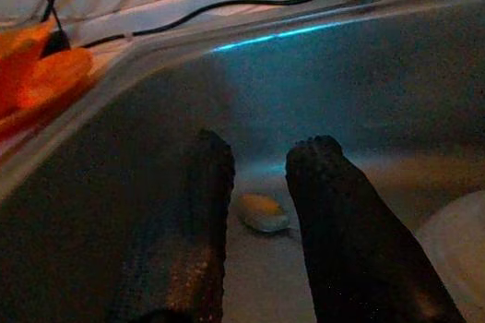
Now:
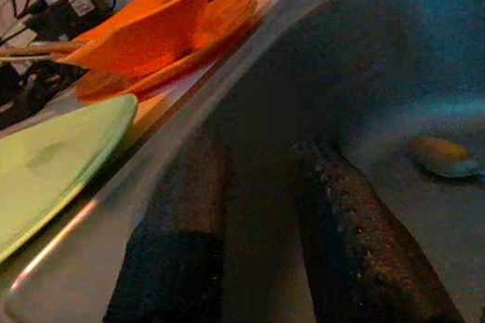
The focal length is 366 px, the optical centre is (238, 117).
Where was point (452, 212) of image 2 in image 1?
[266, 264]
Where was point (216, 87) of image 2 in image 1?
[30, 154]
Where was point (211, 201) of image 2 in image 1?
on the gripper
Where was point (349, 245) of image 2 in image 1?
on the gripper
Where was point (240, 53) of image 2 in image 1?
[64, 118]
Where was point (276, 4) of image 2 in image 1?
[112, 67]
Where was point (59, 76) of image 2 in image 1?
out of view
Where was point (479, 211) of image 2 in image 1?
[286, 261]
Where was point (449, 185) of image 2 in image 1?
[266, 237]
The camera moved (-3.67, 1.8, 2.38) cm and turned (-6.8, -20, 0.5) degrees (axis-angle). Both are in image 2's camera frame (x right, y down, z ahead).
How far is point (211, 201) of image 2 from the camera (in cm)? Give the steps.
Match in image 1: it moves with the camera, so can't triangulate
Estimated depth ≈ 7.1 cm
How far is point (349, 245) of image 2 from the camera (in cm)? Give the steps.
Match in image 1: it moves with the camera, so can't triangulate
Estimated depth ≈ 6.2 cm
